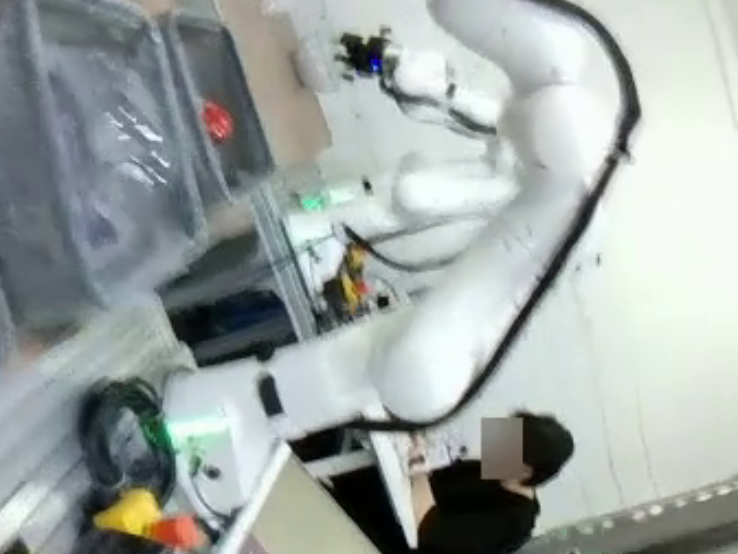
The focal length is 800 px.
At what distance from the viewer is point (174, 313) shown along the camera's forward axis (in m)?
2.056

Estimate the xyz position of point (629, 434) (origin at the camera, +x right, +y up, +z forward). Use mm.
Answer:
(1258, -724, 3632)

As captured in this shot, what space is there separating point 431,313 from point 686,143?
9.289 ft

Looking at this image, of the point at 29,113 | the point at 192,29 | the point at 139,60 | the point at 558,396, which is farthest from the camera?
the point at 558,396

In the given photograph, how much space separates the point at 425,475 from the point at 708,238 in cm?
186.6

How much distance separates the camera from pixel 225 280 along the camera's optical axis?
2061 millimetres

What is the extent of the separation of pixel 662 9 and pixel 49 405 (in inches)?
124.19

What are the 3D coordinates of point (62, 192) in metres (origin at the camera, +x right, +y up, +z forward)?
(-0.173, 0.052, 0.429)

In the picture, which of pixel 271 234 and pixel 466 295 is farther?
pixel 271 234

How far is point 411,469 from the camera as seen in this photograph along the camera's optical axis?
2308mm

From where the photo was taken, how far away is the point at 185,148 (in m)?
0.697

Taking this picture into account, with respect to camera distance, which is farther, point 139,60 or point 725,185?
point 725,185

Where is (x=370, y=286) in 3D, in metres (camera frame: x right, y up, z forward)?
(0.004, -0.030, 2.555)

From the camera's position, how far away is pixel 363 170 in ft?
11.316

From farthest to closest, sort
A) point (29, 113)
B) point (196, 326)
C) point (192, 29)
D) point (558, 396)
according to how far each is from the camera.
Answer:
1. point (558, 396)
2. point (196, 326)
3. point (192, 29)
4. point (29, 113)

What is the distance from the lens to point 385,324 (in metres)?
0.950

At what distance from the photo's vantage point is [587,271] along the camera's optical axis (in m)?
3.469

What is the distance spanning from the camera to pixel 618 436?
143.18 inches

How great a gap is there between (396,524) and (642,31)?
7.537ft

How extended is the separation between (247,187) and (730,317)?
3.133 m

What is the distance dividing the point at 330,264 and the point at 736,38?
2178 mm

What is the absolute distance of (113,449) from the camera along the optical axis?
807mm

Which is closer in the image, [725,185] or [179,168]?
[179,168]
